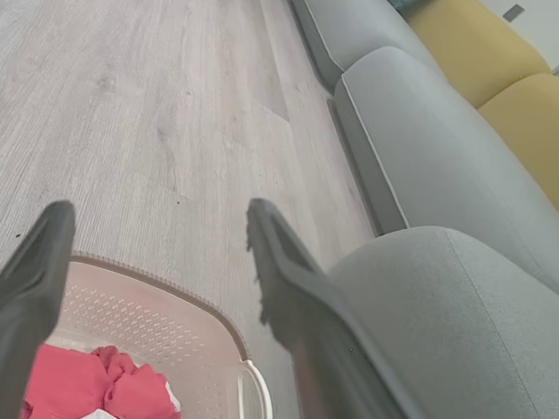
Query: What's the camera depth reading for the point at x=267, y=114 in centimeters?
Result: About 144 centimetres from the camera.
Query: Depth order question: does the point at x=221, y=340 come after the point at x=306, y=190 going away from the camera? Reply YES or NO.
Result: NO
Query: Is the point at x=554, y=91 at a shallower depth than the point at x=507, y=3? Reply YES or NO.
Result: YES
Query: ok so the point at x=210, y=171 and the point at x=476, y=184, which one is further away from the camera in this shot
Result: the point at x=476, y=184
